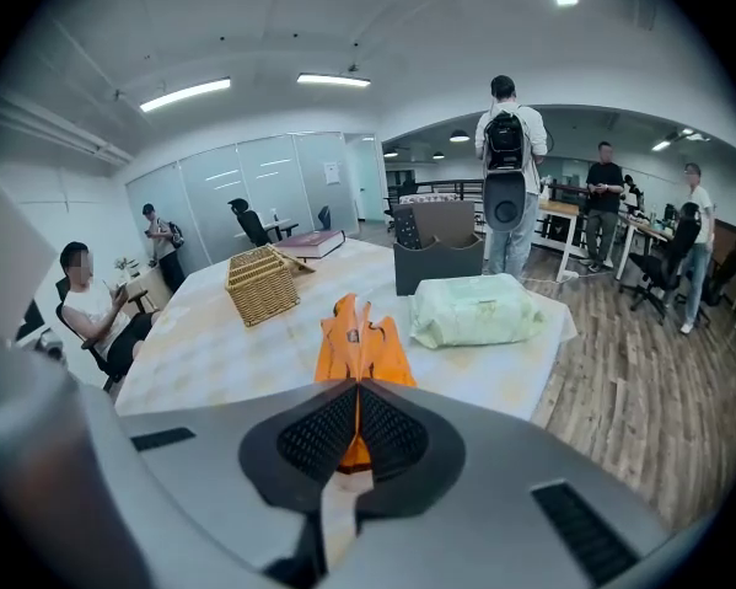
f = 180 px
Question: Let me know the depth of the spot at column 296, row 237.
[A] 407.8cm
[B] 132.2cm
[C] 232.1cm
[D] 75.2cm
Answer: [D] 75.2cm

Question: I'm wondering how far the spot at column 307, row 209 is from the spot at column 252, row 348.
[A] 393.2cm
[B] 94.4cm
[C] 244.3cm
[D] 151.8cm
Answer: [A] 393.2cm

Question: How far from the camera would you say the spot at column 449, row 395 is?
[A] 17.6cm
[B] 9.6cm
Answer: [A] 17.6cm

